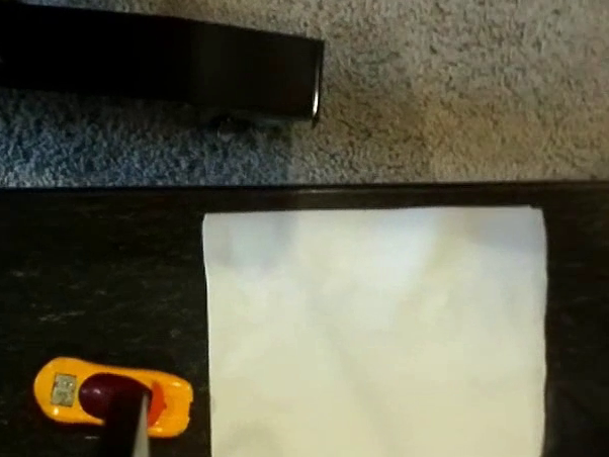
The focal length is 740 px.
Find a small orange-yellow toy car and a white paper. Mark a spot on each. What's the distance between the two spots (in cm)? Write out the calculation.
Small orange-yellow toy car: pixel (76, 385), depth ~ 34.4 cm
White paper: pixel (377, 304), depth ~ 35.9 cm
Difference across the image ~ 14.8 cm
Depth difference = 35.9 - 34.4 = 1.5 cm
Distance = sqrt(difference across the image**2 + depth difference**2) = sqrt(14.8**2 + 1.5**2) = 14.9 cm
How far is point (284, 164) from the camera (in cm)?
74.9
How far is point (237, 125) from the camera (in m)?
0.748
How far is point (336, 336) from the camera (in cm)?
35.9
